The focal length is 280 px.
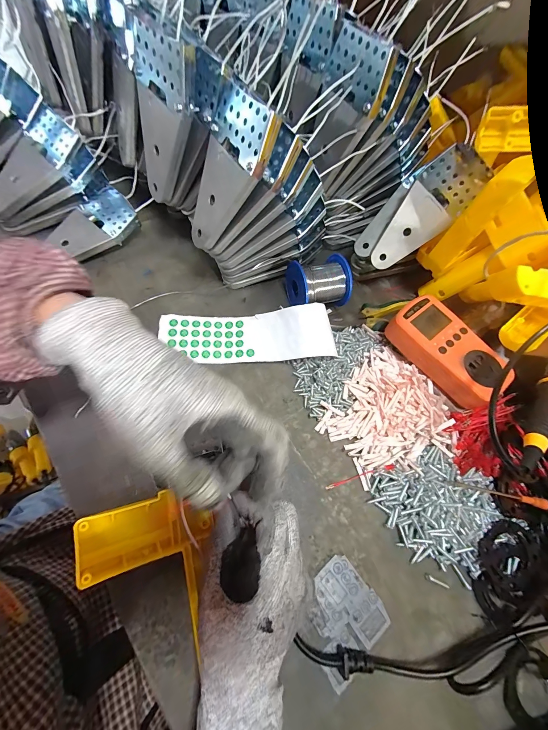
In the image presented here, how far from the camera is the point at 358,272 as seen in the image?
39.2 cm

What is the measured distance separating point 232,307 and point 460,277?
0.959 ft

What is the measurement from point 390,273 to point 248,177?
0.25 metres

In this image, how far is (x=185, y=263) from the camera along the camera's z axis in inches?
14.82

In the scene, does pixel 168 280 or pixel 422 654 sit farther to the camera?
pixel 168 280

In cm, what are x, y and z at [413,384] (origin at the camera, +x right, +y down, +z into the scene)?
(15.6, 2.1, 31.7)

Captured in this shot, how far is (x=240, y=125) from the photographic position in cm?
23.4

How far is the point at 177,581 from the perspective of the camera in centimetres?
24.5

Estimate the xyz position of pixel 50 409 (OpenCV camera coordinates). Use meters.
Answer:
(-0.221, 0.044, 0.281)

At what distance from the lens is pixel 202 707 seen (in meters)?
0.18

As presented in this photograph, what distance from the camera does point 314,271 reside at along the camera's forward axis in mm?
338

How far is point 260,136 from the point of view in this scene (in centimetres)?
22.1

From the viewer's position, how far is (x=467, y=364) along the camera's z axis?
29.3cm

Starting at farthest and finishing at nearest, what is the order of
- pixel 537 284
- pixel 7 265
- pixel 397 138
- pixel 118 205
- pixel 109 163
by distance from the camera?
pixel 109 163 > pixel 118 205 > pixel 397 138 > pixel 537 284 > pixel 7 265

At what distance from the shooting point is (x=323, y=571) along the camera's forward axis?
0.856 ft

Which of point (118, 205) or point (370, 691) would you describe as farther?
point (118, 205)

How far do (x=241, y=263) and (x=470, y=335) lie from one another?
269 mm

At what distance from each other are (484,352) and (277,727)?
1.166ft

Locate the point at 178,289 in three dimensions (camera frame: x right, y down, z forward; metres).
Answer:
(-0.120, -0.096, 0.358)

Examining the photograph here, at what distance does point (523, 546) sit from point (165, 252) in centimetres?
52.4

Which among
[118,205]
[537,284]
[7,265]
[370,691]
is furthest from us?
[118,205]

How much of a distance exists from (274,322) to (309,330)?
0.144 ft

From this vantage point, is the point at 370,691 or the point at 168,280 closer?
the point at 370,691
